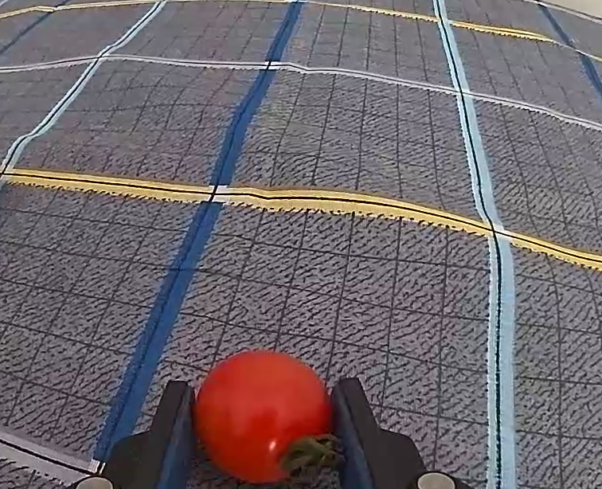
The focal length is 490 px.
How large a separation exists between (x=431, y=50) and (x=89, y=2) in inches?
10.98

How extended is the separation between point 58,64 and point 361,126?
0.645 ft

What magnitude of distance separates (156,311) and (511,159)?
162 mm

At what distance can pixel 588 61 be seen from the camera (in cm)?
29.3

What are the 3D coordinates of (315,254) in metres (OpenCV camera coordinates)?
(0.005, 0.003, 0.163)

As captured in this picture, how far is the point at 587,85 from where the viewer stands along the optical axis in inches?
10.48

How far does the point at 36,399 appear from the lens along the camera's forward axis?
123mm

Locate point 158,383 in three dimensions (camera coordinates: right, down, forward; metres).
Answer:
(-0.040, 0.039, 0.129)

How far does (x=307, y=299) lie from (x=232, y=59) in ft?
0.55

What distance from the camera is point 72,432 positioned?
11.7 centimetres

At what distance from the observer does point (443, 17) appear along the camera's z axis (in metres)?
0.32

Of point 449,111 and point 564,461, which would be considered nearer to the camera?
point 564,461

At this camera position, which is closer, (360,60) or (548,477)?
(548,477)

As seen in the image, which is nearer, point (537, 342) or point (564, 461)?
point (564, 461)

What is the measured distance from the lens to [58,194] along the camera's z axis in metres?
0.18

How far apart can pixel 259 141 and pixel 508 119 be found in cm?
12.7

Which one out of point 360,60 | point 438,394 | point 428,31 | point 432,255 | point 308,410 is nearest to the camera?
point 308,410

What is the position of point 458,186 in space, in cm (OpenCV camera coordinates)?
(6.3, -2.3, 18.9)

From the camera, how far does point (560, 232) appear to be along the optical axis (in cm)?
17.5

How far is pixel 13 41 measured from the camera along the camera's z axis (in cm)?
30.6

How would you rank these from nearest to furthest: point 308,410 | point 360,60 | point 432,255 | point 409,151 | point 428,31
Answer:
point 308,410 → point 432,255 → point 409,151 → point 360,60 → point 428,31

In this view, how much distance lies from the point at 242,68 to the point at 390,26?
11.4cm

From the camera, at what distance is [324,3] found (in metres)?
0.32
